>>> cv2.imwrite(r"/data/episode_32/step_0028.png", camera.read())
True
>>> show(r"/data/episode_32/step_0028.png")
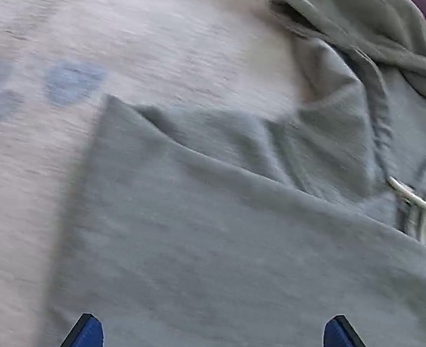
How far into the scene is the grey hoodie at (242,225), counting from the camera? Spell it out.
twenty-three centimetres
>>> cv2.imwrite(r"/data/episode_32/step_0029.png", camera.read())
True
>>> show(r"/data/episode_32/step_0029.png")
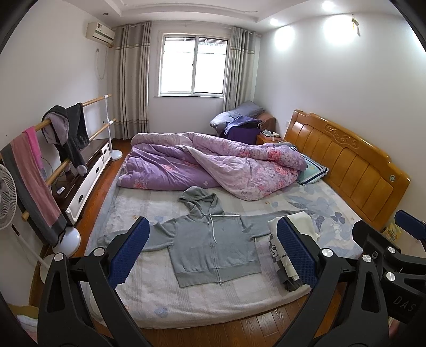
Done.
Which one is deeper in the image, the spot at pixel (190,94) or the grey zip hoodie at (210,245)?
the spot at pixel (190,94)
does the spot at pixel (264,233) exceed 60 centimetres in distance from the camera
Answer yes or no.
yes
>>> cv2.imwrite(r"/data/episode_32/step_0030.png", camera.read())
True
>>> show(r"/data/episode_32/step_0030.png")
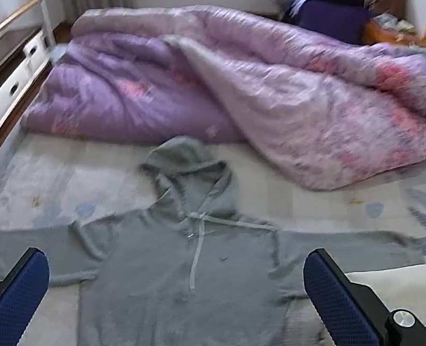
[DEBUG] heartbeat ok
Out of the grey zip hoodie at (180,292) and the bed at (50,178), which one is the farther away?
the bed
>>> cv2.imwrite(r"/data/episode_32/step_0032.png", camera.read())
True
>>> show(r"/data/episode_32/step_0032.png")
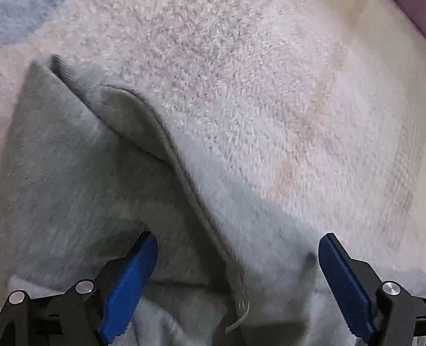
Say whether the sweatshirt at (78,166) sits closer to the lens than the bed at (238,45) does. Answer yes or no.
yes
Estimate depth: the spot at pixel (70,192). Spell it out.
ten centimetres
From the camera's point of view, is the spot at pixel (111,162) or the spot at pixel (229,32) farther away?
the spot at pixel (229,32)
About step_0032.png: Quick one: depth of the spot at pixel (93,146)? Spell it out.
ten centimetres
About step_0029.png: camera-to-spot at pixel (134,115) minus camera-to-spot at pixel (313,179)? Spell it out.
one hundred fifty-four centimetres
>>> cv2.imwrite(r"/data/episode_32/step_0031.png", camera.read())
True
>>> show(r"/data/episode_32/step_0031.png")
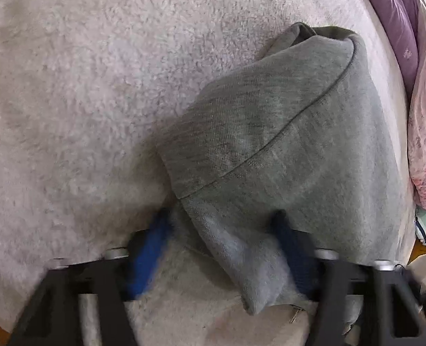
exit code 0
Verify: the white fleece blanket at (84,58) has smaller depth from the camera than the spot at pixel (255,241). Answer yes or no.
yes
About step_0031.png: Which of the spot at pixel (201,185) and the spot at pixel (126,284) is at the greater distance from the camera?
the spot at pixel (201,185)
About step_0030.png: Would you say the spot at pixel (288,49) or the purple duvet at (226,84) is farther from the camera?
the spot at pixel (288,49)
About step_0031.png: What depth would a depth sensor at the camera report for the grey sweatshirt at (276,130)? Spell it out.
nine centimetres
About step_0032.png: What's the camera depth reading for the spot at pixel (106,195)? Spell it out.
eleven centimetres
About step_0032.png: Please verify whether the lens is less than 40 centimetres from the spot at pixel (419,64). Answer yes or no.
yes
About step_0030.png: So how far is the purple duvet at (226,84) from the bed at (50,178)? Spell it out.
sixty-three centimetres
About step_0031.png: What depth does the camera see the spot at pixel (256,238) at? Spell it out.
eleven centimetres
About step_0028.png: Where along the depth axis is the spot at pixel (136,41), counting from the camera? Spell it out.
thirty-one centimetres
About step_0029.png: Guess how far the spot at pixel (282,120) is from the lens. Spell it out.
two hundred forty-nine centimetres
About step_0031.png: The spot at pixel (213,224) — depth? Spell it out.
eleven centimetres
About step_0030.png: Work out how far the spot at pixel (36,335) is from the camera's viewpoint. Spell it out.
fifty-nine centimetres
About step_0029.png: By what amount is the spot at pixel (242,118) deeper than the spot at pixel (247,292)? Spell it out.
two hundred six centimetres
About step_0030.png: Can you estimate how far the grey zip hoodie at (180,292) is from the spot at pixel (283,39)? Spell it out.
one hundred two centimetres
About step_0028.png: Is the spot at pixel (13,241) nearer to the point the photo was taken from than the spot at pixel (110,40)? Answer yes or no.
yes
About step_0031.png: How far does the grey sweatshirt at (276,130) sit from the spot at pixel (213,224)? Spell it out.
six centimetres
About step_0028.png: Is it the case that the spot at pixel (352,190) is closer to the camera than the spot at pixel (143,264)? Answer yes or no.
no
